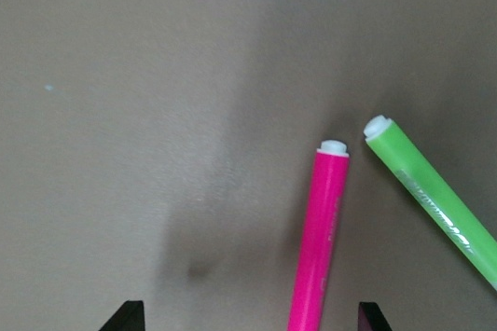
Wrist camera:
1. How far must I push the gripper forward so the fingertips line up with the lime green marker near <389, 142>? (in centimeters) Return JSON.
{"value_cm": 0.8}
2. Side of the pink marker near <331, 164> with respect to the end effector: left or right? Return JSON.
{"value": "right"}
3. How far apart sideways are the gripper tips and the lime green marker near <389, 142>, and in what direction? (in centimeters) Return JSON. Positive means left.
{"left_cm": -6.3}
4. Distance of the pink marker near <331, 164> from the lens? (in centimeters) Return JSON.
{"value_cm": 16.3}
